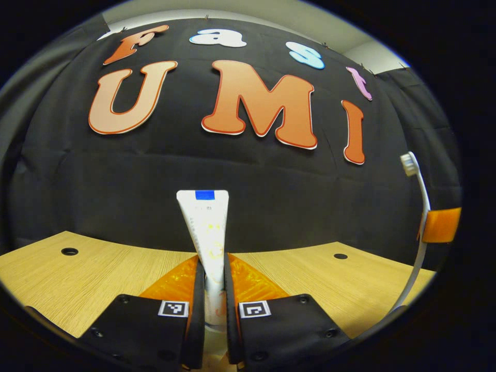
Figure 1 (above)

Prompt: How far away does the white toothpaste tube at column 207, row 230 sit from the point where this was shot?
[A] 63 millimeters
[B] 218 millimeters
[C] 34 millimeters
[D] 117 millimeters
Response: [D]

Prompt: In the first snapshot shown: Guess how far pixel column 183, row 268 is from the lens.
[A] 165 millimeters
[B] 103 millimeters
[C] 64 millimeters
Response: [B]

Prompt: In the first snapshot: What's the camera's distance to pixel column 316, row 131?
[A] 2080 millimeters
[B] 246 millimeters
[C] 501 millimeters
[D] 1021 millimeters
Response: [C]

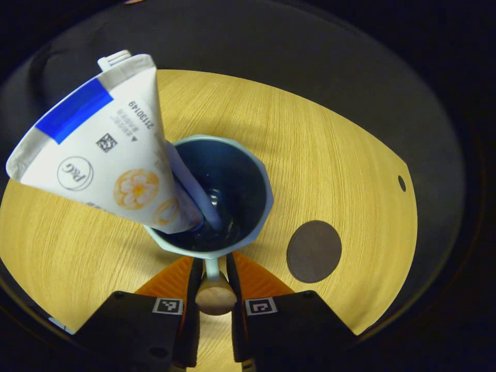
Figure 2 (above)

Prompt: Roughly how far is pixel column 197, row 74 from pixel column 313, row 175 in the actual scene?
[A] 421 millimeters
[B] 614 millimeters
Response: [A]

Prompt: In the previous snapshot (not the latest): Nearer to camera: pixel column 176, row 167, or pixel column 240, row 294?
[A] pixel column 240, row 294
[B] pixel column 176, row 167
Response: [A]

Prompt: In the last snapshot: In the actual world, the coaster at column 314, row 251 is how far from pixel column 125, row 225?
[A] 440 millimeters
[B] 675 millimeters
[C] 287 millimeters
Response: [C]

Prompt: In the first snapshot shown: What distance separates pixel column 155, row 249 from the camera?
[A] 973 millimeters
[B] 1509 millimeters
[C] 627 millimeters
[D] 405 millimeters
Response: [D]

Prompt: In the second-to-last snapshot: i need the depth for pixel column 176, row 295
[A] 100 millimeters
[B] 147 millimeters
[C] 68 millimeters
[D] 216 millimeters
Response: [C]

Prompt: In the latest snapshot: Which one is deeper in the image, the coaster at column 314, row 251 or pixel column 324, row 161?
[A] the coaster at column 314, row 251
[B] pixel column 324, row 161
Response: [B]

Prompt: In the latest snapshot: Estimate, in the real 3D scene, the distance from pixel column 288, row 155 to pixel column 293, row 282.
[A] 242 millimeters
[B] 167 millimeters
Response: [A]

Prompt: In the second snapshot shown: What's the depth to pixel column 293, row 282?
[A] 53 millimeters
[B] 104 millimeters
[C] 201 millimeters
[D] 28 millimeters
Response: [C]

